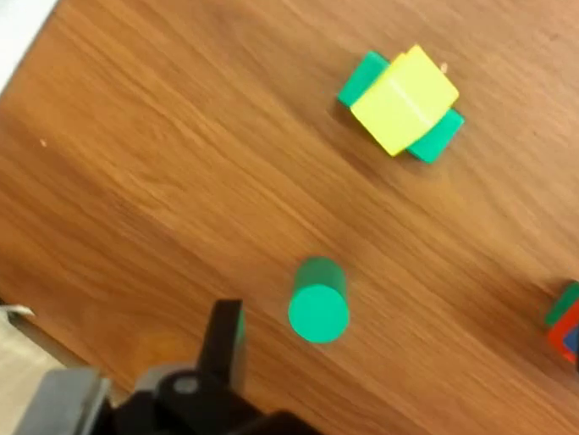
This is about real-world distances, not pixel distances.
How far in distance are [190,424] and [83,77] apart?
30.4 centimetres

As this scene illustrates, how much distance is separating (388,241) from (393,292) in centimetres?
3.2

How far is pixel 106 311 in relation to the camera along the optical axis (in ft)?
1.286

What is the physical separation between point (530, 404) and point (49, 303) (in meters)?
0.309

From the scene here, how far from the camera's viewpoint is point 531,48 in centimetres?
34.4

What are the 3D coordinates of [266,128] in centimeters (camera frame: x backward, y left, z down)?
(-36.0, 1.3, -5.1)

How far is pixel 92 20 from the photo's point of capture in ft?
1.166

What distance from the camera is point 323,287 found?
31.0cm

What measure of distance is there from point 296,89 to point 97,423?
275mm

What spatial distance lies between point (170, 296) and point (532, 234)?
0.222 meters

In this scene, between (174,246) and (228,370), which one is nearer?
(228,370)

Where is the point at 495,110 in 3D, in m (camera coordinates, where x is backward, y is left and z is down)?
(-0.351, -0.117, -0.060)

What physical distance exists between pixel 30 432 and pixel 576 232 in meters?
0.336

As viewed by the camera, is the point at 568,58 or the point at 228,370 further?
the point at 568,58

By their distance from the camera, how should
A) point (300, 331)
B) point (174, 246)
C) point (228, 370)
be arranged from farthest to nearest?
point (174, 246) → point (300, 331) → point (228, 370)

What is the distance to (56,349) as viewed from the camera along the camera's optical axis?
15.63 inches

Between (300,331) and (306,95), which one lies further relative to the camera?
(306,95)

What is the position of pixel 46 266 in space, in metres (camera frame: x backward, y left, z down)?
(-0.390, 0.151, 0.031)

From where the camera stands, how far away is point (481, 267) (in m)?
0.368

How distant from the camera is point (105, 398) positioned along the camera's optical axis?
0.361ft

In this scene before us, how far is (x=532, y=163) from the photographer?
1.166 feet

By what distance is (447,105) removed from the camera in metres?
0.287

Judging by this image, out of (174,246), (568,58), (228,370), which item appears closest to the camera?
(228,370)
